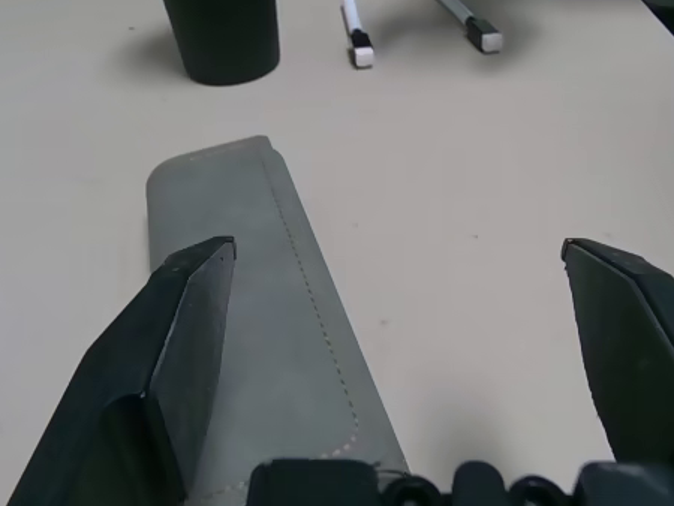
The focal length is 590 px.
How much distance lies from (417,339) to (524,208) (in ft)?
0.275

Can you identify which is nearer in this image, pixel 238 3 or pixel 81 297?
pixel 81 297

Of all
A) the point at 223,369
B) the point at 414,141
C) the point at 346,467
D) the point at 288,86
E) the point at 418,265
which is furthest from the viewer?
the point at 288,86

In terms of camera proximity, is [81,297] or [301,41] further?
[301,41]

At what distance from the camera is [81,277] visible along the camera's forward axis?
0.237 meters

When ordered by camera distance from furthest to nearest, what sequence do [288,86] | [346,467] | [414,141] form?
1. [288,86]
2. [414,141]
3. [346,467]

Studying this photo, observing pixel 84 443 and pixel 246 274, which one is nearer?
pixel 84 443

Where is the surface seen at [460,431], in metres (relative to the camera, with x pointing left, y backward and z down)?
(-0.036, -0.174, 0.052)

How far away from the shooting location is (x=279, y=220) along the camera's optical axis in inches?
8.29

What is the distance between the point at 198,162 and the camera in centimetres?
24.0

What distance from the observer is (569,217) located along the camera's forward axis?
0.239 meters

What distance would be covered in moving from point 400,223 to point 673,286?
0.155 meters

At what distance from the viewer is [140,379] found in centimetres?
8.1

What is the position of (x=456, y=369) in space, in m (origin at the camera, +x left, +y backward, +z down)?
(-0.038, -0.190, 0.037)

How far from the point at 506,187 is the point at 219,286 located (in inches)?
6.89

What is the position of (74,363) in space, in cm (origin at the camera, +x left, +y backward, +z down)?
(9.0, -20.6, 3.7)

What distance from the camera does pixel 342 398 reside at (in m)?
0.158

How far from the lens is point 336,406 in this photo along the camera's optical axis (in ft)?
0.513

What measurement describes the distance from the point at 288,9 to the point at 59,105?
183 mm

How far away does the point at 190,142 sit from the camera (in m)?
0.306

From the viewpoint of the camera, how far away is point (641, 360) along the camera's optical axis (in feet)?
0.297

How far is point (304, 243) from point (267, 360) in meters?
0.050

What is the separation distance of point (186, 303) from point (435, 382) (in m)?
0.110
